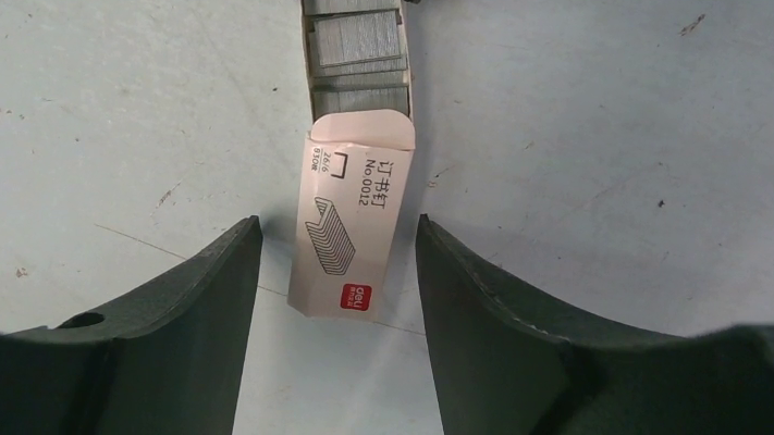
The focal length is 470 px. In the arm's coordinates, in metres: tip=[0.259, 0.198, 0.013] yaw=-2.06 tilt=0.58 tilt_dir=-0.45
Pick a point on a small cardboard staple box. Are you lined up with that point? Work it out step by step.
Small cardboard staple box: at (361, 136)
Spot straight below the gripper: (336, 228)
Gap right in the image ≈ 0.008 m
Gap up in the image ≈ 0.032 m
Image right, in the arm's axes = (cos(yaw), sin(yaw)) = (cos(-2.06), sin(-2.06)) = (-0.470, -0.883)
Image up, in the arm's axes = (-sin(yaw), cos(yaw)) = (0.883, -0.470)
Move = gap right * image right + gap up * image up = 0.008 * (-0.470, -0.883) + 0.032 * (0.883, -0.470) = (0.024, -0.022) m
New position = tip + move = (0.259, 0.198) + (0.024, -0.022) = (0.283, 0.176) m
Length of the move = sqrt(0.024^2 + (-0.022)^2) = 0.033 m
Lined up (within 0.02 m)? 0.033 >= 0.02, so no
